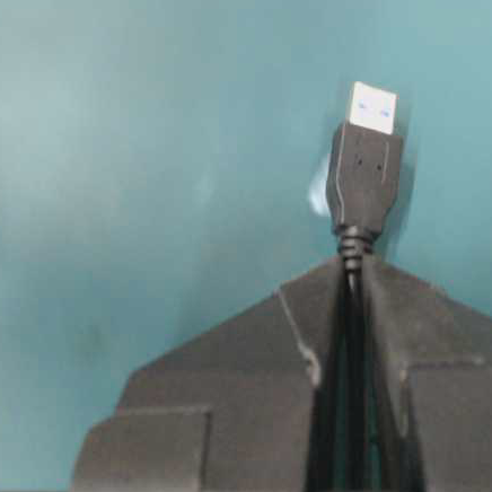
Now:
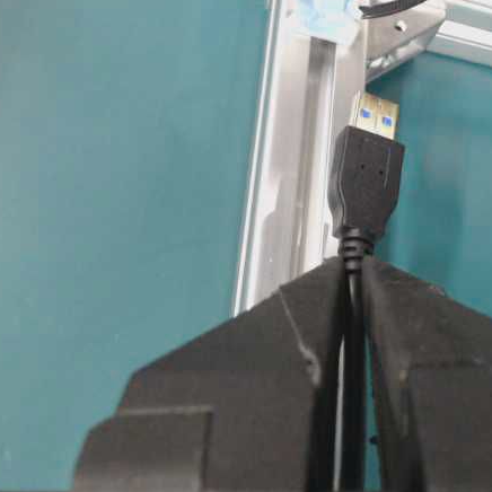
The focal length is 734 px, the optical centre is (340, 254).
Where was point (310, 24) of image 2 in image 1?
out of view
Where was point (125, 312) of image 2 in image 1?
out of view
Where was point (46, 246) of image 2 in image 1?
[429, 164]
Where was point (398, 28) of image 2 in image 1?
out of view
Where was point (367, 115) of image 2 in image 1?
moved
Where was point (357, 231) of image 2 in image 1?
moved
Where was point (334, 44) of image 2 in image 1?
out of view
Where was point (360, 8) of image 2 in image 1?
out of view
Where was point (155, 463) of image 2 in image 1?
on the gripper
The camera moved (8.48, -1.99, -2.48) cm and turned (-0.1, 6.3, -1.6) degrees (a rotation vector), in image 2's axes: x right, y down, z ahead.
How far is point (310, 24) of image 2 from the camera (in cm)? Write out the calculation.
Match in image 1: out of view, so can't triangulate
Estimated depth ~ 22.2 cm
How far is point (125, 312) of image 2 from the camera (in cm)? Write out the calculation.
Match in image 1: out of view, so can't triangulate
Estimated depth ~ 20.6 cm
